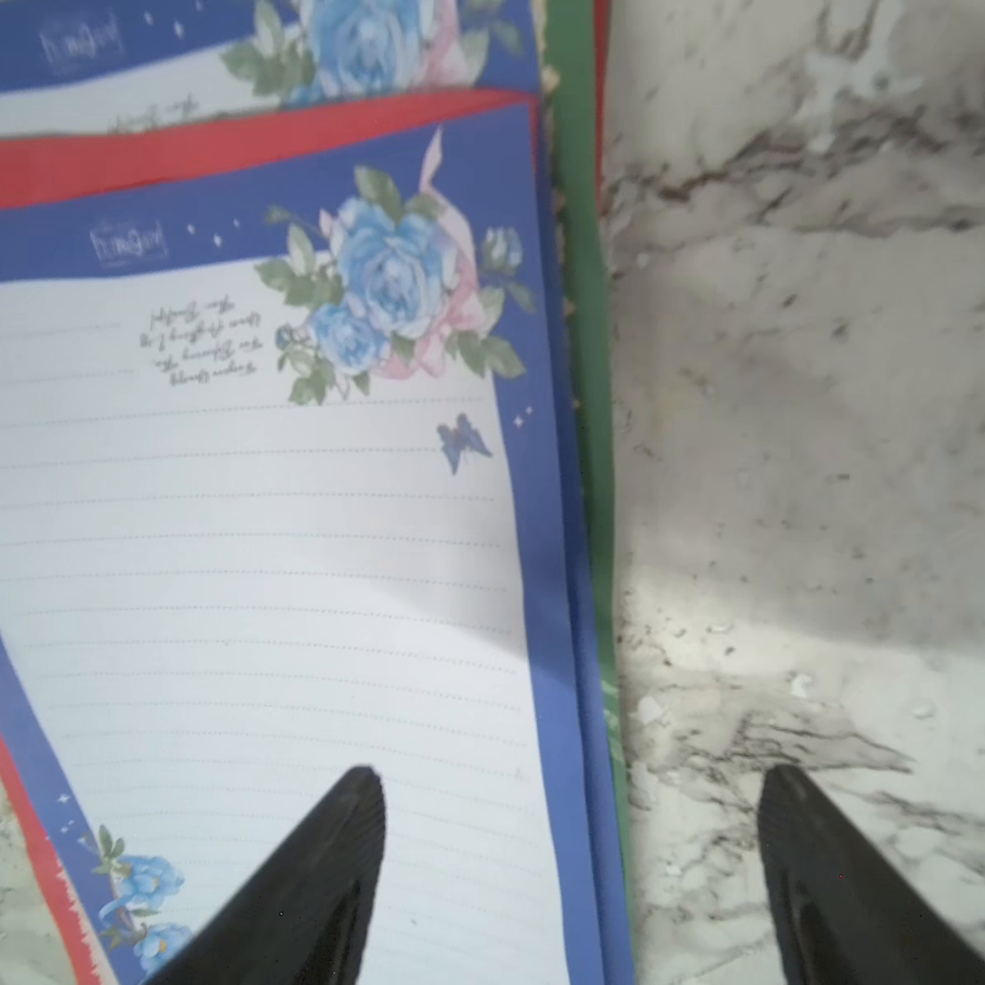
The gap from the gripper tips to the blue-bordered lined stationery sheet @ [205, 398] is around 11 cm.
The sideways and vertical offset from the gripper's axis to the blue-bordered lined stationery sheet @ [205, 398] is 8 cm to the left and 5 cm up.
